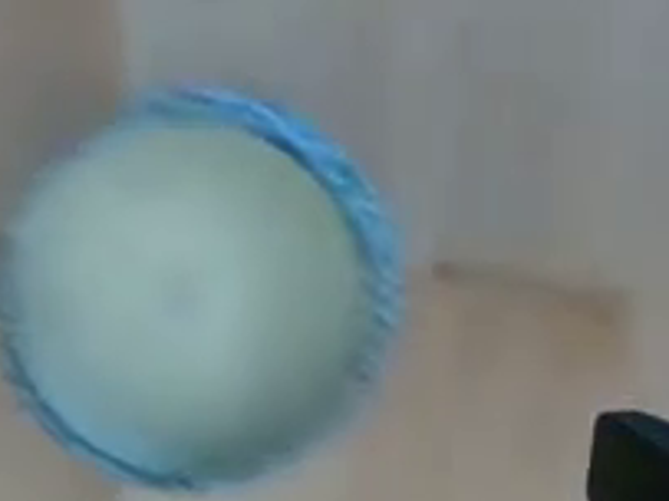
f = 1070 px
What is the direct line distance between point [650, 146] and point [120, 77] (mm)? Use a full sentence. -> Point [650, 146] and point [120, 77] are 88 millimeters apart.
How far away from the viewer does point [374, 479] sit (mm)? Use a full sentence. -> As far as I can tell, point [374, 479] is 192 millimeters from the camera.
Depth estimate for point [459, 242], please. (in mm) Use a full sentence. -> Point [459, 242] has a depth from the camera of 185 millimeters.
Could you check if point [650, 146] is closer to the camera than 87 millimeters? Answer yes or no. -> no
What's the distance to point [380, 47] from the camera position (mm)? Use a full sentence. -> Point [380, 47] has a depth from the camera of 181 millimeters.
Is point [660, 219] less than 400 millimeters from the camera? Answer yes or no. -> yes
